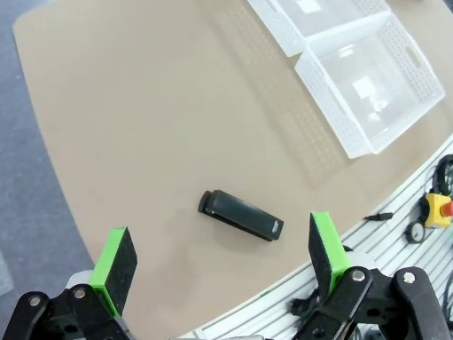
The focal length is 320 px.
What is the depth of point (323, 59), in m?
0.572
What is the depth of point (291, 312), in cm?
53.2
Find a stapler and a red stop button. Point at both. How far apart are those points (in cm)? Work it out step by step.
Stapler: pixel (241, 216), depth ≈ 41.5 cm
Red stop button: pixel (440, 205), depth ≈ 60.5 cm
Offset in the image plane ≈ 54.9 cm
Depth offset = 60.5 − 41.5 = 19.0 cm
Total distance = √(offset in the image plane² + depth offset²) = √(54.9² + 19.0²) = 58.1 cm
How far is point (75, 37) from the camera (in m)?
0.513
